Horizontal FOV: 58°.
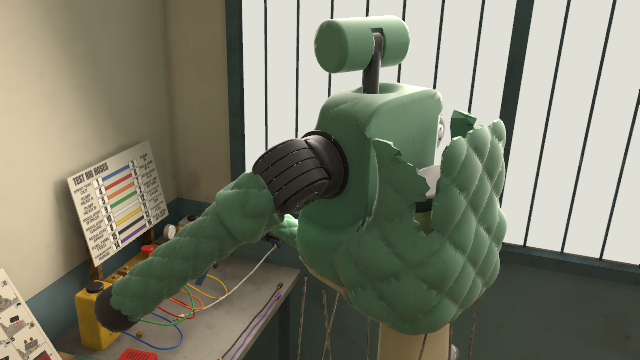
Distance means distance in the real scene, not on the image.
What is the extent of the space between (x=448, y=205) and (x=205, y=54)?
1344mm

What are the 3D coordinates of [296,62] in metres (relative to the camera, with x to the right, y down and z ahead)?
(-0.082, -0.412, 2.011)

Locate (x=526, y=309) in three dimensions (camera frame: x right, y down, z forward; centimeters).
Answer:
(74.9, 47.0, 207.8)

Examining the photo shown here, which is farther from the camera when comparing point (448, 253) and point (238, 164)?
point (238, 164)

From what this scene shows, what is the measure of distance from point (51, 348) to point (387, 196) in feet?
3.421

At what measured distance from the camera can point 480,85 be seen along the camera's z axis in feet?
6.090

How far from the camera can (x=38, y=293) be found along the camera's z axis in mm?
1729

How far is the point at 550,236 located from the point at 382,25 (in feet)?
3.567

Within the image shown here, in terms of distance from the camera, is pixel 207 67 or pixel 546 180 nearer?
pixel 546 180

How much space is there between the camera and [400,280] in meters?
1.144

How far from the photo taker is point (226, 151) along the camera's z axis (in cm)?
226.0

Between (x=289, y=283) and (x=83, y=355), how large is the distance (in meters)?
0.750

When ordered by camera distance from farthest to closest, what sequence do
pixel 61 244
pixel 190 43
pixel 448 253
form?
1. pixel 190 43
2. pixel 61 244
3. pixel 448 253

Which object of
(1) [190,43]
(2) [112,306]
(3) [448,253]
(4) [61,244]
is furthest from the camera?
(1) [190,43]

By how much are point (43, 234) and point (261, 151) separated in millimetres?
822

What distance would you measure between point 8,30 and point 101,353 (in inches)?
38.41

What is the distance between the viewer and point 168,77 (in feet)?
7.306

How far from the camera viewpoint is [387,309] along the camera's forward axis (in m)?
1.187

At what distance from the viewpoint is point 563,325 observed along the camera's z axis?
2053 mm

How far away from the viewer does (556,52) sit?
1750mm

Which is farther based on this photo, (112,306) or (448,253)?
(112,306)

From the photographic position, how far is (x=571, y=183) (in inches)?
73.66

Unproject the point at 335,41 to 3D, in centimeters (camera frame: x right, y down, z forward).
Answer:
(3.3, -29.4, 121.5)
